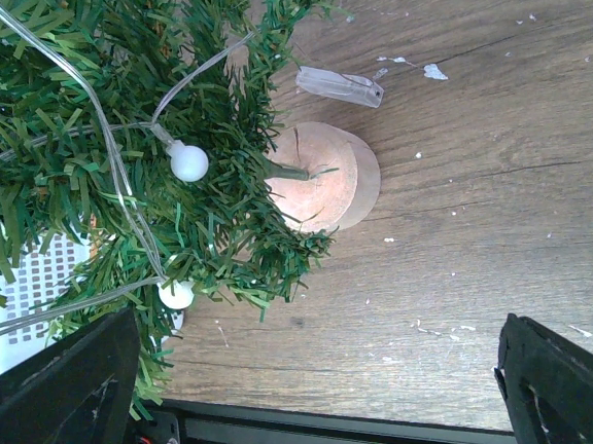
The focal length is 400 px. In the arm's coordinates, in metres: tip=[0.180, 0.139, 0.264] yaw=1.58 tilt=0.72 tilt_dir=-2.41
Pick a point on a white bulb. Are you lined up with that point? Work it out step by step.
White bulb: pixel (188, 158)
Spot straight below the gripper: (495, 262)
Offset right in the image ≈ -0.086 m
Offset up in the image ≈ 0.056 m
Image right, in the arm's axes = (cos(yaw), sin(yaw)) = (cos(1.58), sin(1.58)) = (-0.009, 1.000)
Image up, in the arm's axes = (-sin(yaw), cos(yaw)) = (-1.000, -0.009)
Move = offset right × image right + offset up × image up = -0.086 × (-0.009, 1.000) + 0.056 × (-1.000, -0.009) = (-0.055, -0.087) m
Goal = tip + move = (0.180, 0.139) + (-0.055, -0.087) = (0.125, 0.052) m
Length of the move = √((-0.055)² + (-0.087)²) = 0.103 m
Lined up (within 0.02 m)? 0.103 ≥ 0.02, so no
